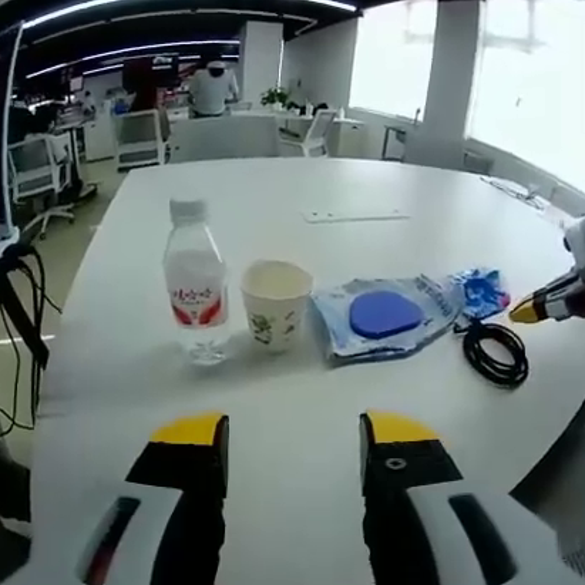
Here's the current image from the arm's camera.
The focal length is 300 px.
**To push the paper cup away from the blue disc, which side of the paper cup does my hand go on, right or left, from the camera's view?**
right

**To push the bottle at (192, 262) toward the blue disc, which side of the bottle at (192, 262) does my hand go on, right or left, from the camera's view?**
left

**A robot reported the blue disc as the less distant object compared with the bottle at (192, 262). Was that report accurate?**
no

